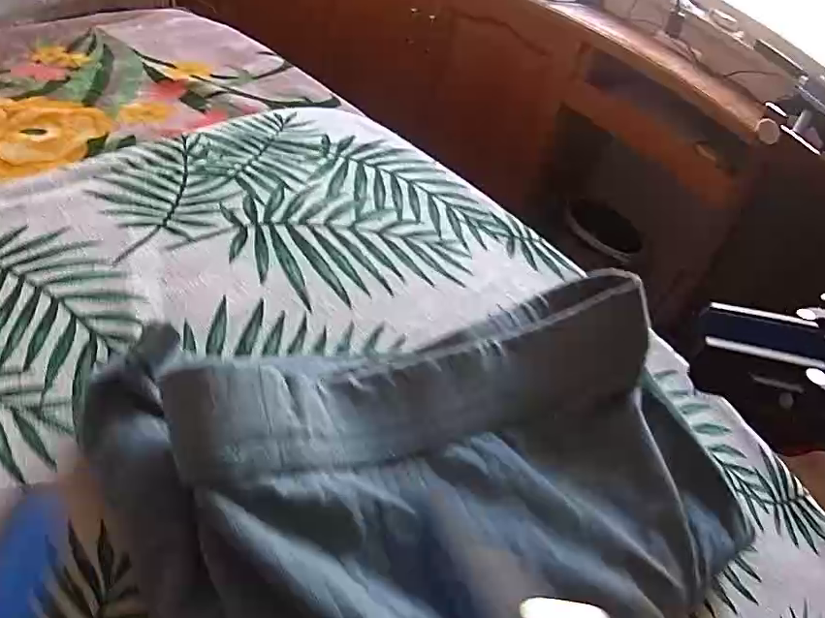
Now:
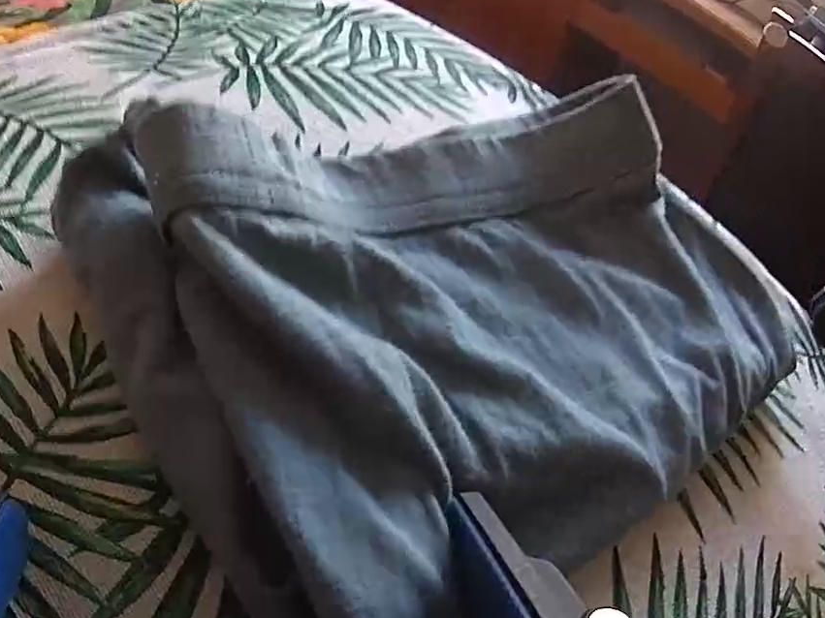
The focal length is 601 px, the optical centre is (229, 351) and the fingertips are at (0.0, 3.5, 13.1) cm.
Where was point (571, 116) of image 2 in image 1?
[571, 316]
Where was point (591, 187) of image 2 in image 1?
[581, 390]
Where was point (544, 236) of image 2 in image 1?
[533, 444]
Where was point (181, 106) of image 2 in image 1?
[201, 358]
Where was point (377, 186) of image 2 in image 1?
[382, 409]
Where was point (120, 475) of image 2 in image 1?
out of view
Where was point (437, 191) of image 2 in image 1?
[438, 410]
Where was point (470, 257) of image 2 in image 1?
[464, 475]
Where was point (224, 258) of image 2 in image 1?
[241, 530]
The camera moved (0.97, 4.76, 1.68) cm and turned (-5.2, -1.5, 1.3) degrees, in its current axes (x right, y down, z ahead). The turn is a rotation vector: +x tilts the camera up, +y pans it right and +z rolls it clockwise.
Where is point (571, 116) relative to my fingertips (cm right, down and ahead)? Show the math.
Match in image 1: (571, 316)
Lens distortion: too large to triangulate
Depth ≈ 17.2 cm
Right of the camera ≈ 11.8 cm
Down from the camera ≈ -8.1 cm
Offset = (right, down, depth) − fingertips = (11.8, -8.1, 17.2) − (0.0, 3.5, 13.1) = (11.8, -11.6, 4.1) cm
Between the fingers? no
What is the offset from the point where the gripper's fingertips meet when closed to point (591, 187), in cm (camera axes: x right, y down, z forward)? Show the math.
Match in image 1: (581, 390)
Lens distortion: too large to triangulate
Depth ≈ 16.8 cm
Right of the camera ≈ 12.0 cm
Down from the camera ≈ -5.5 cm
Offset = (right, down, depth) − fingertips = (12.0, -5.5, 16.8) − (0.0, 3.5, 13.1) = (12.0, -9.0, 3.7) cm
Between the fingers? no
